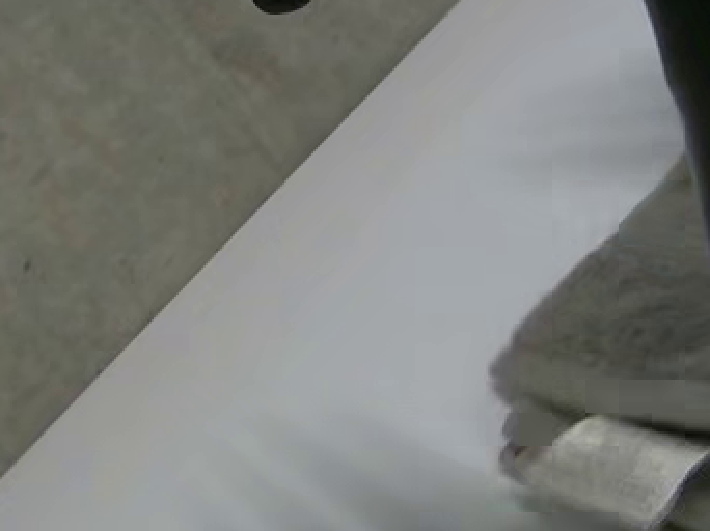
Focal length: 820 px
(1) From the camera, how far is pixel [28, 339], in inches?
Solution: The depth is 23.4 inches.
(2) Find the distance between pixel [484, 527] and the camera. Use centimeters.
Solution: Looks like 28.5 centimeters.
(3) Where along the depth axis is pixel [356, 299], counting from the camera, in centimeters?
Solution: That's 46.3 centimeters.
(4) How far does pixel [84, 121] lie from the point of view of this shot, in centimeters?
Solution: Looks like 59.6 centimeters.
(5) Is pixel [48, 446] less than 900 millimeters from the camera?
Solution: Yes.
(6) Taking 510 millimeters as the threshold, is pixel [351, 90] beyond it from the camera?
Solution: Yes.
